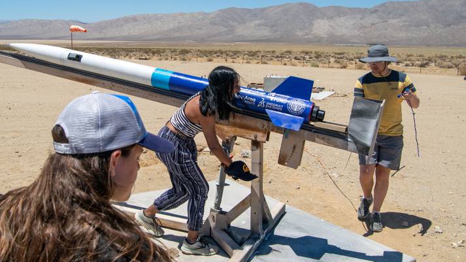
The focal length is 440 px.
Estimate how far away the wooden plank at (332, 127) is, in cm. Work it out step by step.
Opposite edges: (312, 122), (347, 129)
Physical size ≈ 29.3 cm
Size in the image = √((347 − 312)² + (129 − 122)²) = 36 px
Distance = focal length × physical size ÷ size in the image = 440 × 29.3 ÷ 36 = 358.1 cm
